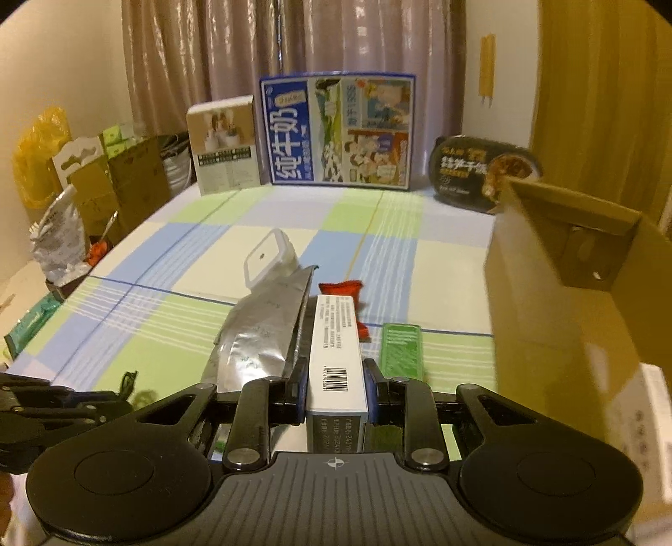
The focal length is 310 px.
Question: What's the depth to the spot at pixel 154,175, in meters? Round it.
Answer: Around 1.17 m.

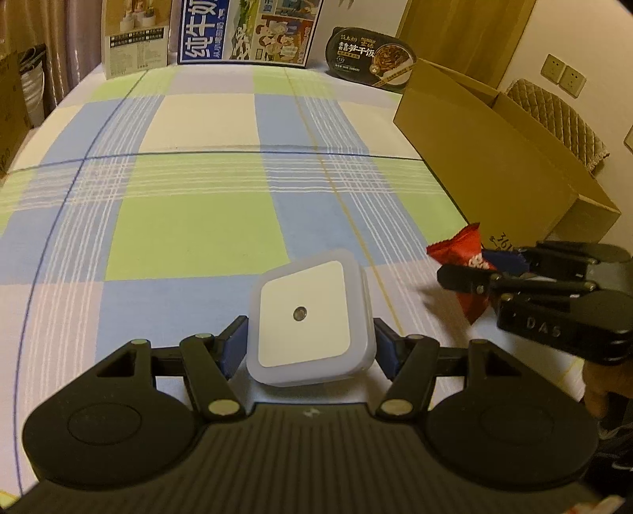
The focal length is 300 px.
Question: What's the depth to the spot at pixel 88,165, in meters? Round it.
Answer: Around 0.25 m.

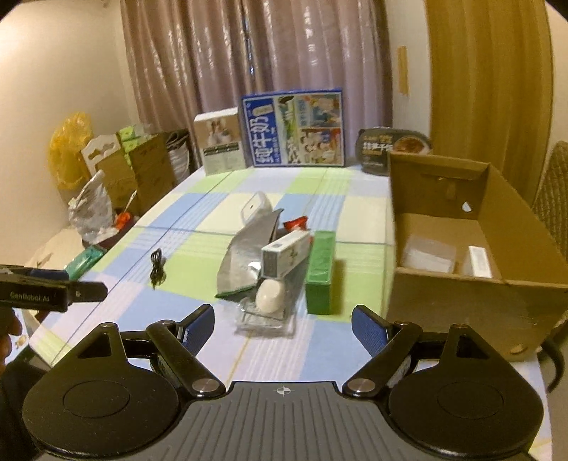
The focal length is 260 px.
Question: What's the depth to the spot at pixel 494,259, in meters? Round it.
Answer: Around 0.35 m.

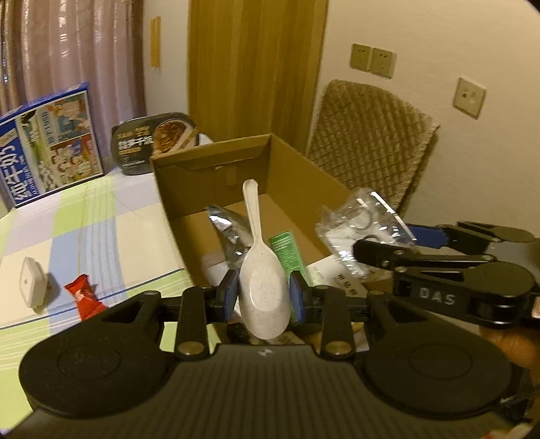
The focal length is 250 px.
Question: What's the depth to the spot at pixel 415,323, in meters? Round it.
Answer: Around 0.06 m.

